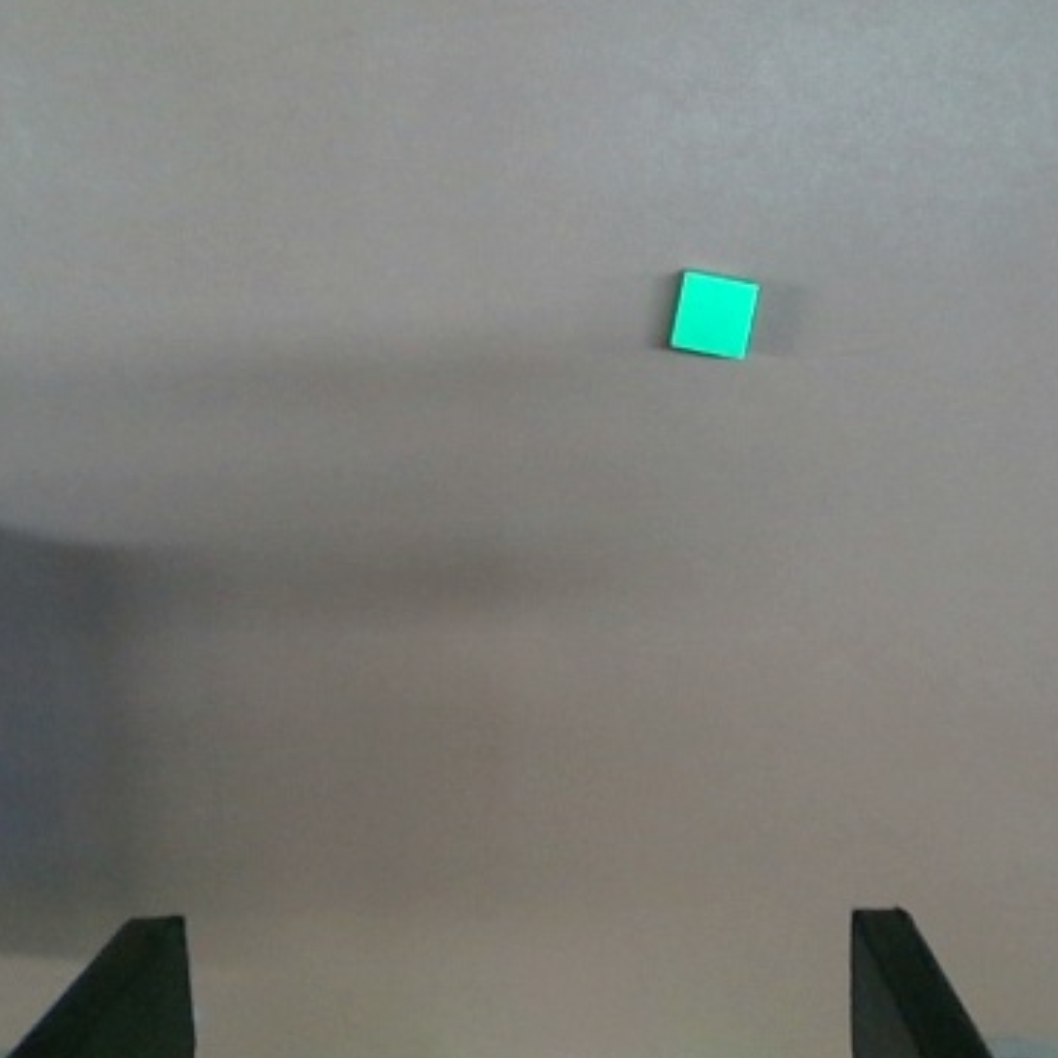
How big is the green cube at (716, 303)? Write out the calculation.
True span ≈ 3.6 cm
Edges: (707, 352), (722, 275)
Span in pixels = √((722 - 707)² + (352 - 275)²) = 78 px
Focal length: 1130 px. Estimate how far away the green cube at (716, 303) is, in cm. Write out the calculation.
Distance = focal length × true span / span in pixels = 1130 × 3.6 / 78 = 52.2 cm
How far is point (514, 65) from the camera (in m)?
0.52
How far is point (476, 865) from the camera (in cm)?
64.2
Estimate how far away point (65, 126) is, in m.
0.54
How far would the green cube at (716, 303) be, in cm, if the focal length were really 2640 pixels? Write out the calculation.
Distance = focal length × true span / span in pixels = 2640 × 3.6 / 78 = 121.8 cm
